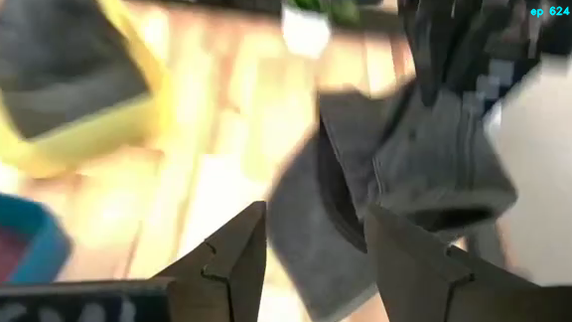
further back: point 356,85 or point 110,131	Point 356,85
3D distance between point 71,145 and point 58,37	19.5 cm
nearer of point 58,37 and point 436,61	Point 436,61
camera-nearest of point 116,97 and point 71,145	Point 71,145
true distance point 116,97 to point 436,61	35.7 cm
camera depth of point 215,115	41.4 cm
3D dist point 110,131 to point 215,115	12.2 cm
